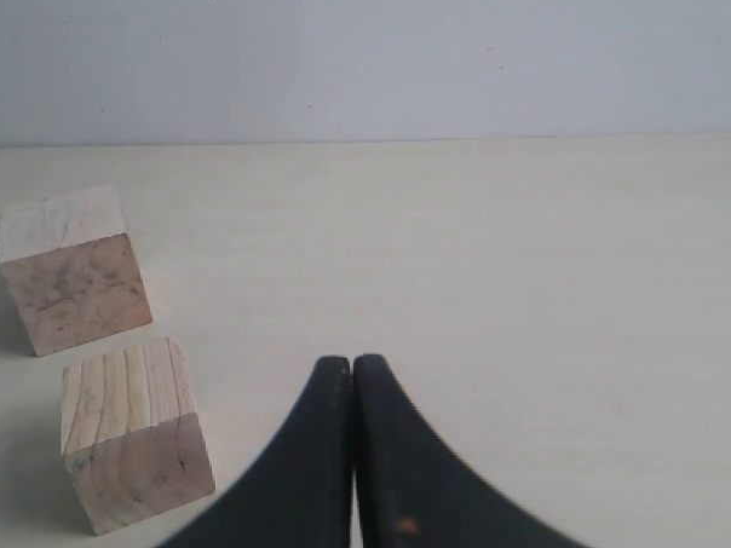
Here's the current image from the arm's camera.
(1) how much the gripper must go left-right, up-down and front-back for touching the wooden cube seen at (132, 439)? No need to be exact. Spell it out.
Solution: left: ninety-six millimetres, down: one hundred ten millimetres and forward: one hundred twenty-five millimetres
